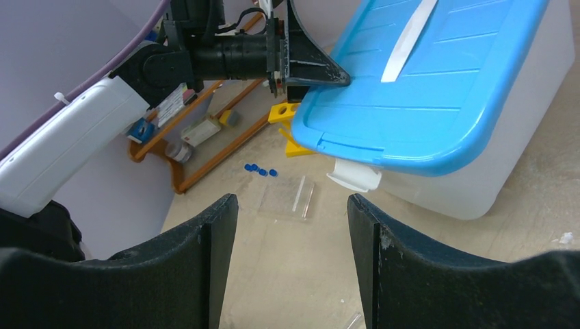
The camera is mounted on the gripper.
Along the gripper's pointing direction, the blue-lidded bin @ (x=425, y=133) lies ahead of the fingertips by 10 cm.
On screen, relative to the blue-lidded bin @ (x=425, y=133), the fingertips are lower.
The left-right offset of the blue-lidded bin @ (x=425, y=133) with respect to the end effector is 12 cm right.
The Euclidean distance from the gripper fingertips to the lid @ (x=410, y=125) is 18 cm.
